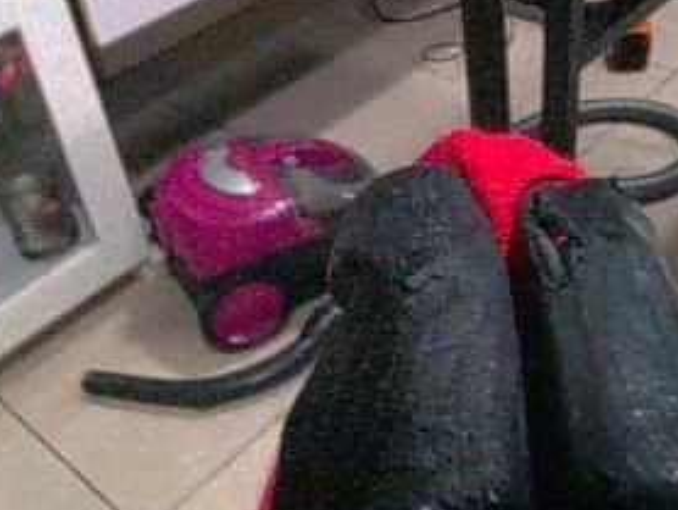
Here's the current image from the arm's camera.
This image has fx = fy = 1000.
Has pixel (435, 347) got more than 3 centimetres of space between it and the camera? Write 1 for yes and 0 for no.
1
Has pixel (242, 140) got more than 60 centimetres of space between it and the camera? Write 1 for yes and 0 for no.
1
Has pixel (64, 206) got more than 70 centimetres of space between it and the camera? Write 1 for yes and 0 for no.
1
